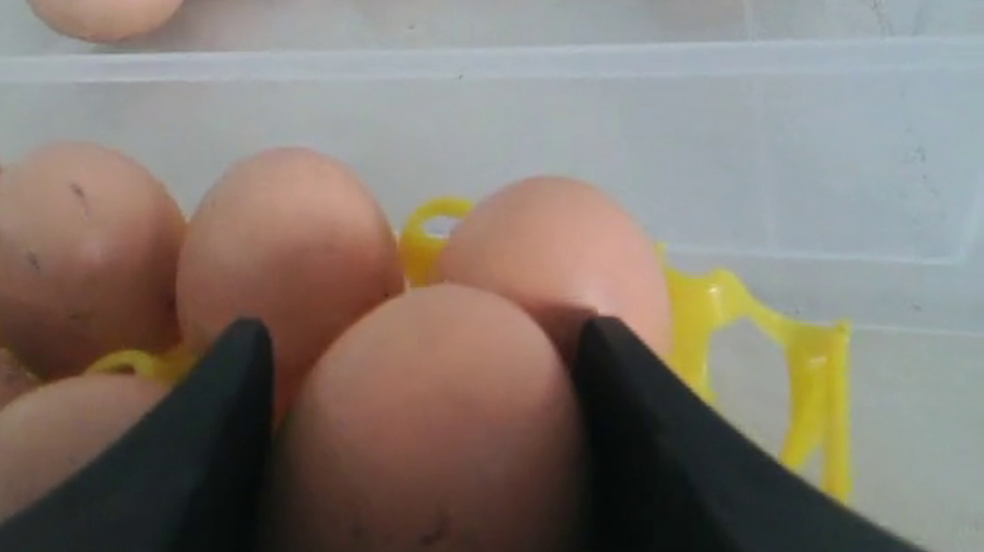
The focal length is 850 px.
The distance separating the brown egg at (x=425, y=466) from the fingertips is 3.0 centimetres.
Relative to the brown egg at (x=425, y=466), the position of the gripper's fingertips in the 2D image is higher.
